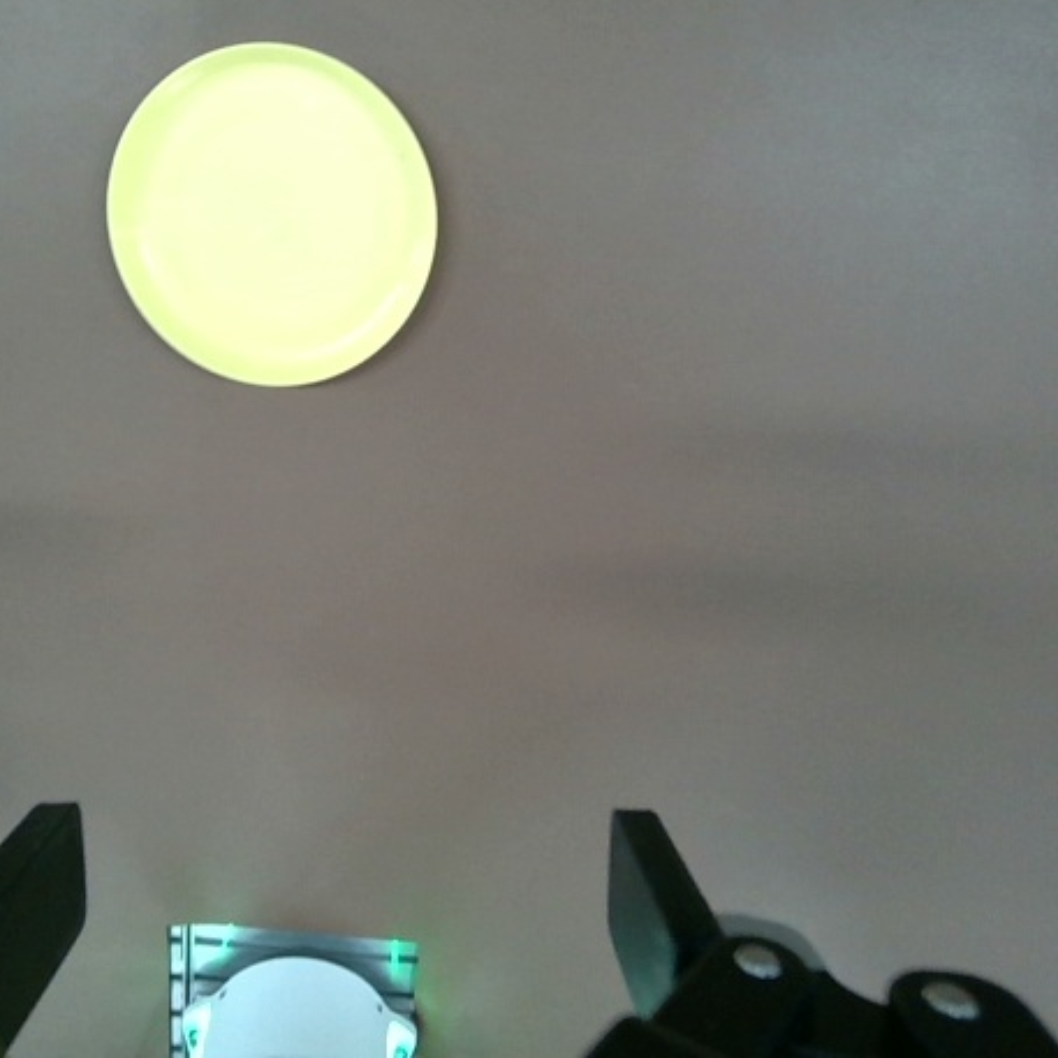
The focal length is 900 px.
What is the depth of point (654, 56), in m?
0.484
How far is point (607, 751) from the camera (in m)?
0.628
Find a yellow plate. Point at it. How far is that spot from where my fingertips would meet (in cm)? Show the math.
Where the fingertips would meet: at (356, 832), depth ≈ 16.4 cm
Yellow plate: at (267, 190), depth ≈ 50.8 cm
Forward = object depth − fingertip depth = 50.8 − 16.4 = 34.4 cm
Right of the fingertips ≈ -7.3 cm
Down from the fingertips ≈ -23.9 cm
Distance = √(forward² + right² + down²) = √(34.4² + (-7.3)² + (-23.9)²) = 42.5 cm
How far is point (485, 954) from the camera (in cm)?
69.0
